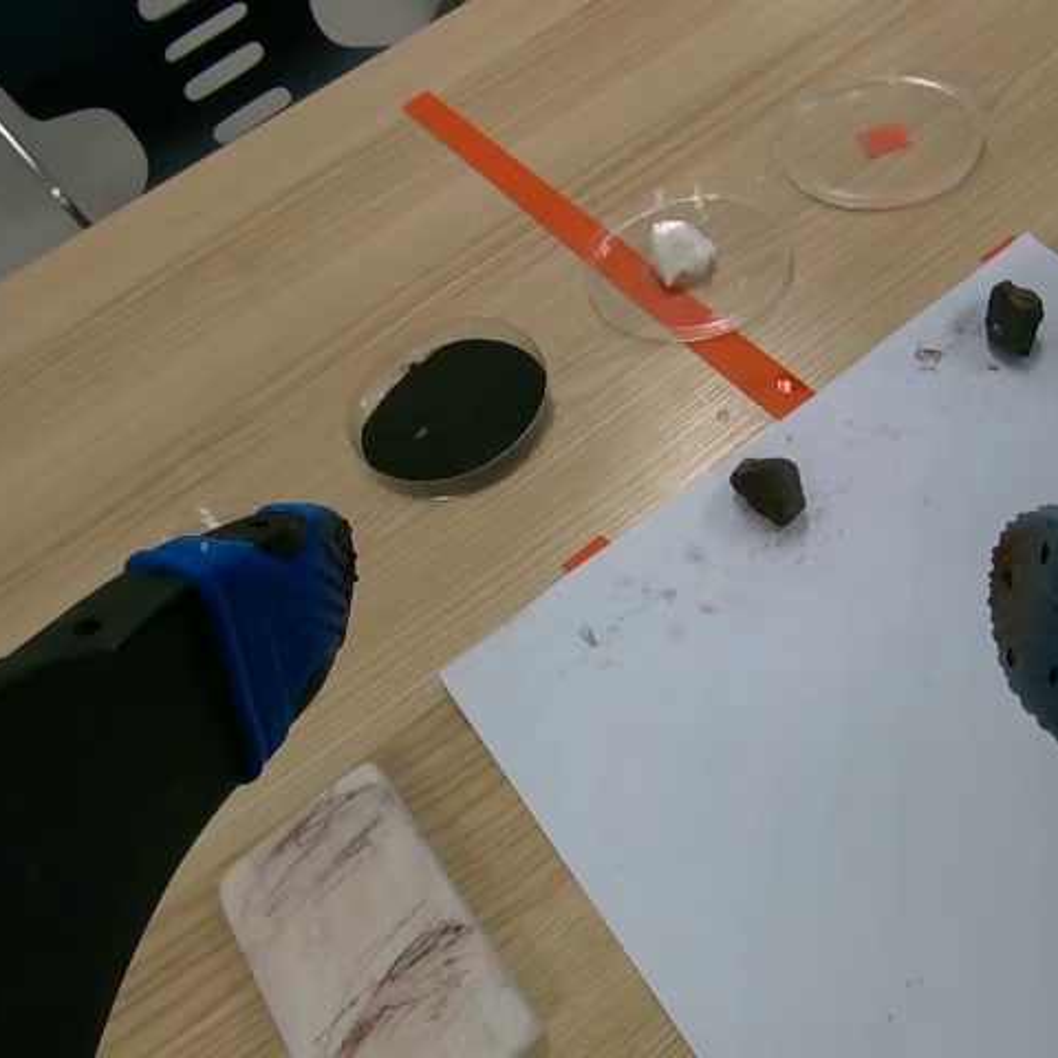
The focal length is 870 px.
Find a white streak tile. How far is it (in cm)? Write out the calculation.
Position in the image: (378, 940)
Edge pixels: (274, 1018), (461, 900)
Apparent size = sqrt((461 - 274)^2 + (1018 - 900)^2) = 221 px
Physical size ≈ 6.2 cm
Distance from the camera = focal length * physical size / apparent size = 870 * 6.2 / 221 = 24.4 cm
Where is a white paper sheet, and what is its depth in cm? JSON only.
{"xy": [876, 728], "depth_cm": 27.1}
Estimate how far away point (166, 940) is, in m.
0.28
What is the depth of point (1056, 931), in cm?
23.4
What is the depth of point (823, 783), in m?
0.27
